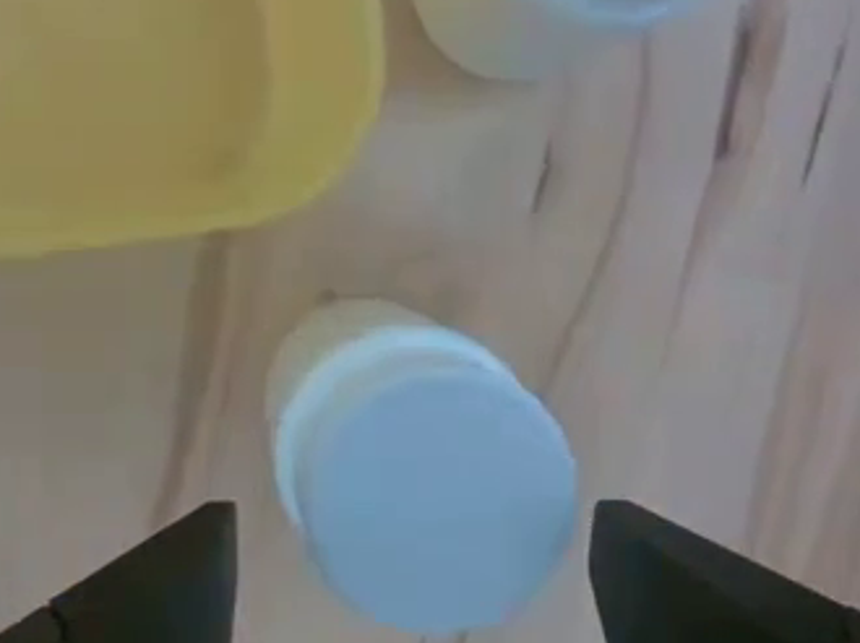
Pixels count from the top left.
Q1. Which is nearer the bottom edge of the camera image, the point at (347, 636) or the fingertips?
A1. the point at (347, 636)

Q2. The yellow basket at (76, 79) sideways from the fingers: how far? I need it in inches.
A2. 2.3 inches left

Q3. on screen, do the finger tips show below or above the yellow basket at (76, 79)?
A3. below

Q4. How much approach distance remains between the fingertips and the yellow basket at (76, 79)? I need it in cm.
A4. about 6.9 centimeters

